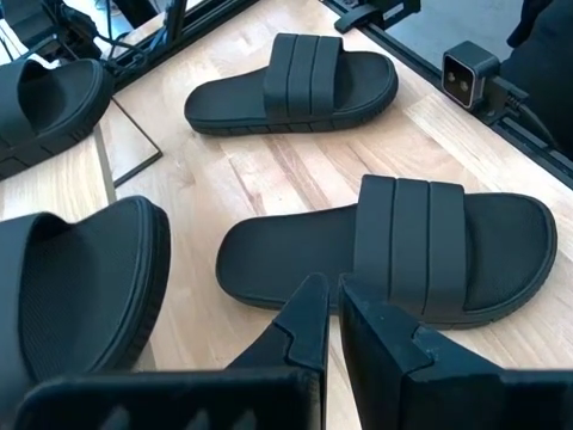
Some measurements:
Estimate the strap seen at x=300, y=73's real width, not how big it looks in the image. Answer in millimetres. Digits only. 72
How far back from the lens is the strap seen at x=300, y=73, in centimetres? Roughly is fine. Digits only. 40
